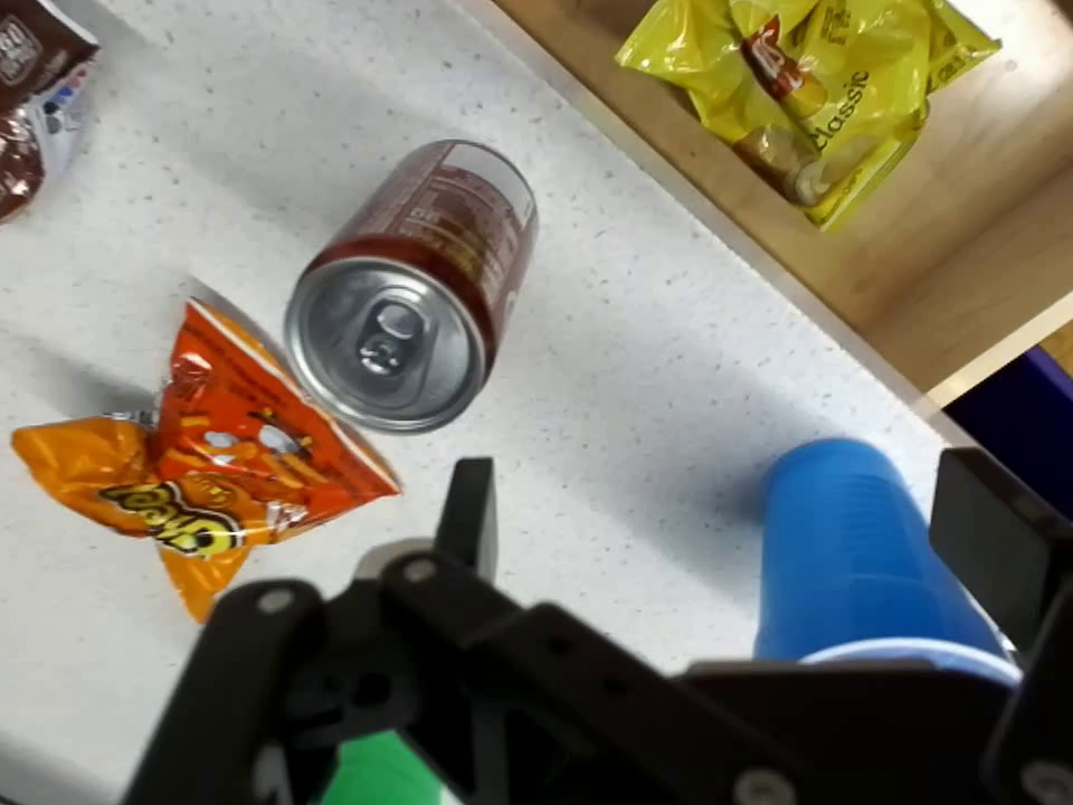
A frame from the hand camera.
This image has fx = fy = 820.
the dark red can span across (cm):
5.3
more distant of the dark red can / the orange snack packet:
orange snack packet
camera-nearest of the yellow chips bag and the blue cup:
blue cup
